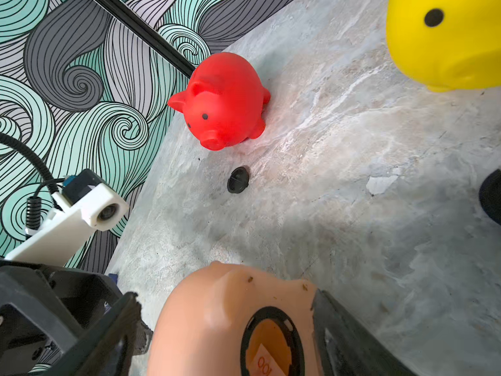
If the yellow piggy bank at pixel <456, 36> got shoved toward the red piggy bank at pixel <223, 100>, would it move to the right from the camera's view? No.
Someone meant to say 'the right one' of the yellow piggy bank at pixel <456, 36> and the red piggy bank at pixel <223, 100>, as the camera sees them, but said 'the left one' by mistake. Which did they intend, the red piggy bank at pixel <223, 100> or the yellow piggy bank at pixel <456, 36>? The yellow piggy bank.
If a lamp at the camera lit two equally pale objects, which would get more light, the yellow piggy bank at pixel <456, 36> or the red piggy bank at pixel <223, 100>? The yellow piggy bank.
